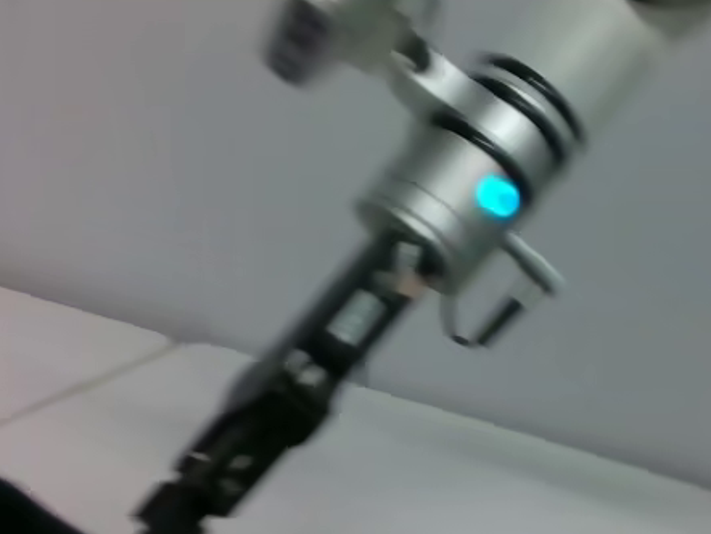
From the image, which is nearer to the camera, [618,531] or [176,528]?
[176,528]

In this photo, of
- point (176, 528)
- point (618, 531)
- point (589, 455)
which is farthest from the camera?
point (589, 455)

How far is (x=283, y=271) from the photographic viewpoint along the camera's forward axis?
34.34 inches

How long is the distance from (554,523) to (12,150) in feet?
1.90

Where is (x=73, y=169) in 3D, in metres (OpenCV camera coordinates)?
(-0.254, -0.088, 0.896)

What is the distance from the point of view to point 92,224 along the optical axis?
902 millimetres

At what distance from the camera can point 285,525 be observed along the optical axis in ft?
1.88

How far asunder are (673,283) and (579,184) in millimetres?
112

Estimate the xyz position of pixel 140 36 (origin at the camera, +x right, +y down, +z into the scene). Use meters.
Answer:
(-0.185, -0.199, 0.862)

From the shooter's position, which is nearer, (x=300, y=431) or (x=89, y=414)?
(x=300, y=431)

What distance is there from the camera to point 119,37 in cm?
86.6

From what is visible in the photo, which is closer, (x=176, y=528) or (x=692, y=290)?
(x=176, y=528)

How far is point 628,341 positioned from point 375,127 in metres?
0.28

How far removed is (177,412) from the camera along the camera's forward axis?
0.71m

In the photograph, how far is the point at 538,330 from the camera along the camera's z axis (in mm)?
831

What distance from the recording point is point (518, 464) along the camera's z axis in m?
0.76

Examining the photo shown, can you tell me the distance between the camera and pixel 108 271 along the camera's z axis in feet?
2.98

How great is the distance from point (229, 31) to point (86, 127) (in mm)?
159

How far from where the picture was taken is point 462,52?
806 millimetres

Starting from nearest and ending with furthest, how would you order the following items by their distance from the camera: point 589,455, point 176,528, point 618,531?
point 176,528 < point 618,531 < point 589,455

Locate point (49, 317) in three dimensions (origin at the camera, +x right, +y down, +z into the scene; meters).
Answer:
(-0.265, 0.044, 0.858)

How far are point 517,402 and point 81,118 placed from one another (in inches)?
18.10

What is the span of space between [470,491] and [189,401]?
219mm
